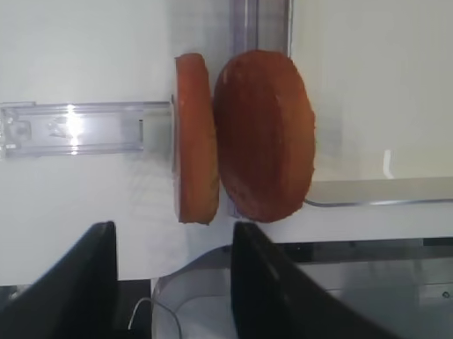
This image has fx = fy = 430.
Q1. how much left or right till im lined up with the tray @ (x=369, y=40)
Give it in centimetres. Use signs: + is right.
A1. 13.1

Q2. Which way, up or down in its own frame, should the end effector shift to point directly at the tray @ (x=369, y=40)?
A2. up

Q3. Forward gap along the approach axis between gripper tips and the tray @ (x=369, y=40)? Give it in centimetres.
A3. 18.7

